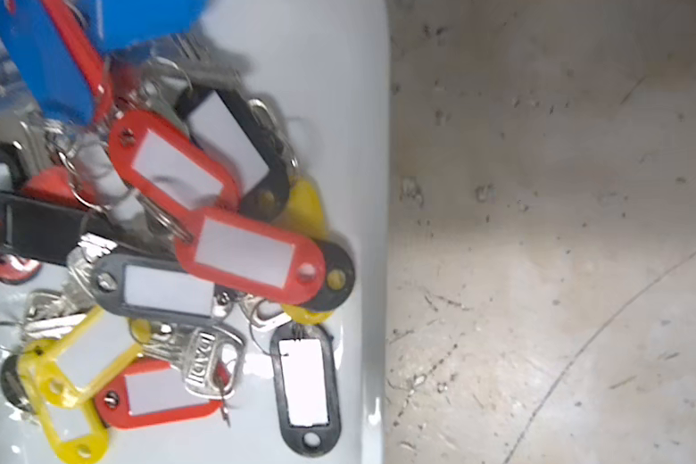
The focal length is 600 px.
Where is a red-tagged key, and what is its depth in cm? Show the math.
Location: (161, 161)
Opposite edges: (113, 124), (212, 205)
Size in pixels = √((212 - 113)² + (205 - 124)²) = 128 px
Actual size ≈ 4.1 cm
Distance from the camera = focal length · actual size / size in pixels = 600 · 4.1 / 128 = 19.2 cm
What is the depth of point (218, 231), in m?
0.190
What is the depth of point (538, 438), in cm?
20.5
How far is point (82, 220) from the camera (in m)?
0.206
